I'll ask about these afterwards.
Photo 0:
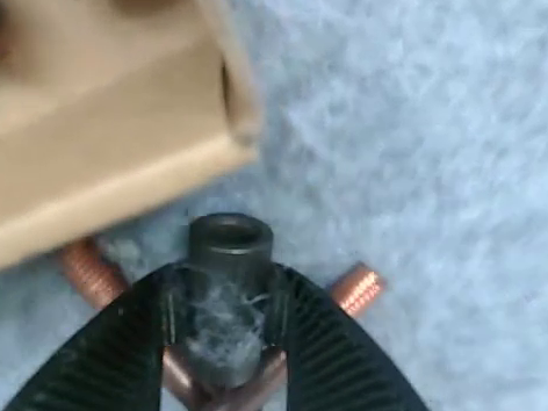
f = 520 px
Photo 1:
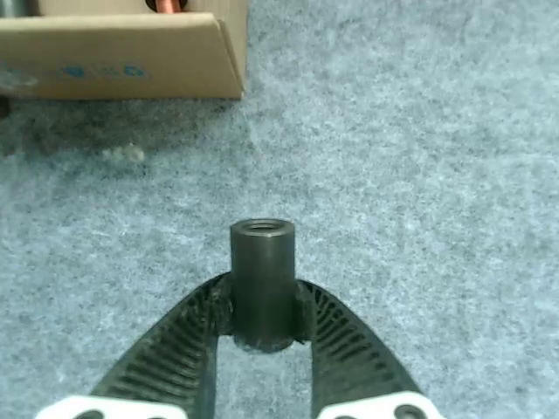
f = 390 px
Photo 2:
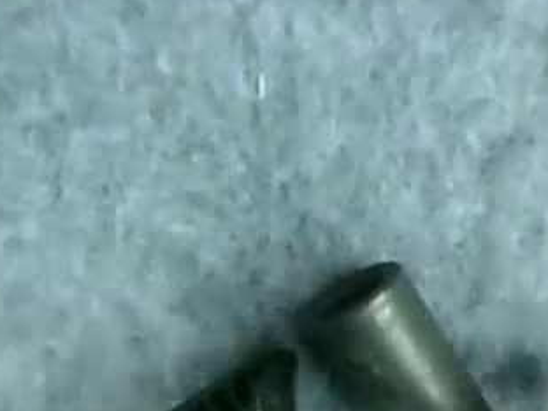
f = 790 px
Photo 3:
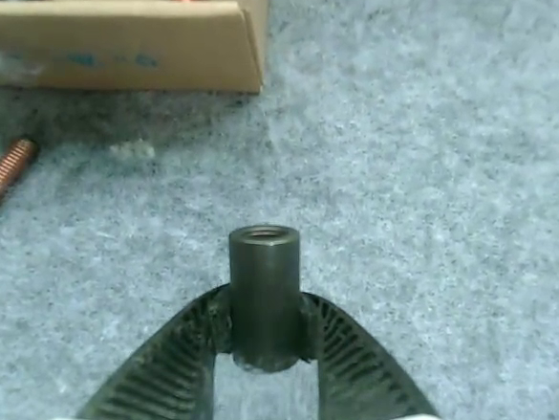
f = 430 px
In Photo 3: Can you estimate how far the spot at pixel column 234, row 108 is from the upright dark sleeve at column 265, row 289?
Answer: 3.6 inches
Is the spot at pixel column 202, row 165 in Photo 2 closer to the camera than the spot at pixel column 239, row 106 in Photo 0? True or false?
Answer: false
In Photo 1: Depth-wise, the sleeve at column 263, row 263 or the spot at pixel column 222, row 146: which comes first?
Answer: the sleeve at column 263, row 263
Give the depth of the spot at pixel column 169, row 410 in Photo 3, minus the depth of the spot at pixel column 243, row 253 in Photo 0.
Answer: -0.9 inches
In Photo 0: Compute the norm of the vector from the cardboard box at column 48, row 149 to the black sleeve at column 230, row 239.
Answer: 1.6 inches
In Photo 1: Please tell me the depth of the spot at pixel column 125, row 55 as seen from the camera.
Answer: 5.5 inches
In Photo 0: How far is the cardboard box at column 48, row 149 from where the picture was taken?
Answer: 3.1 inches
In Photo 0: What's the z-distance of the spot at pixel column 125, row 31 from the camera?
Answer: 3.7 inches
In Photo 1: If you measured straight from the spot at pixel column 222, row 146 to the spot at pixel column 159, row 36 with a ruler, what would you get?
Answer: 2.0 inches
